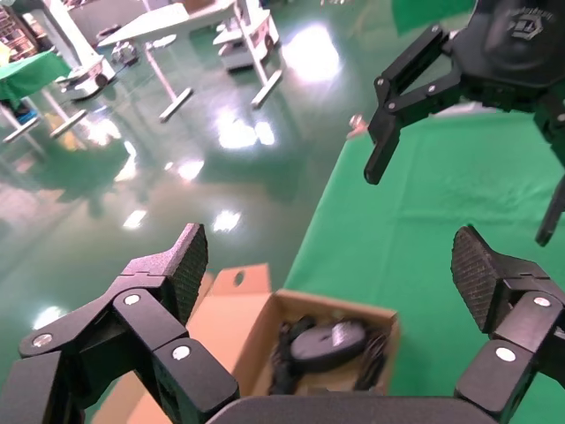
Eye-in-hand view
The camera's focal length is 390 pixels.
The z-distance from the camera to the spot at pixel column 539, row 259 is 47.7 cm.
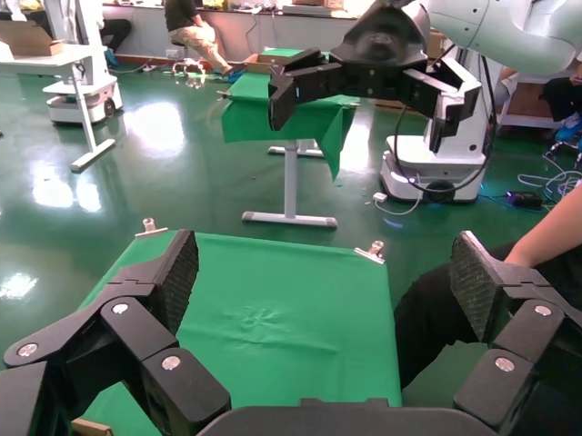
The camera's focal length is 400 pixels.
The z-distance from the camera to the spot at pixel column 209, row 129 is 322.8 cm.
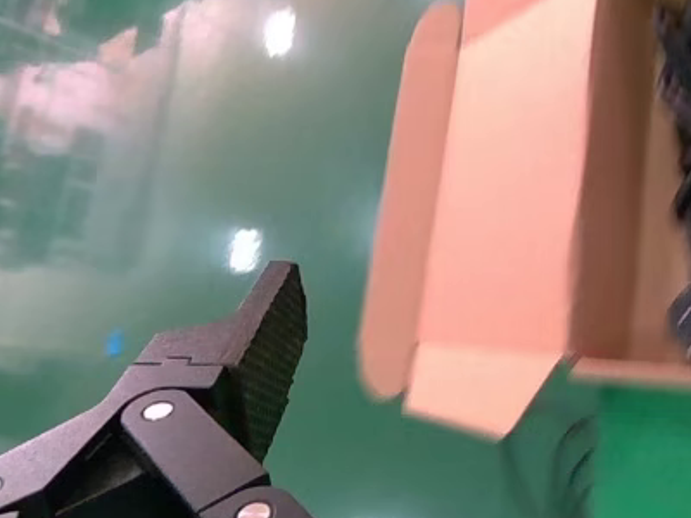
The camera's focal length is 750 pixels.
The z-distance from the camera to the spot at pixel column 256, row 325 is 13.6 cm.
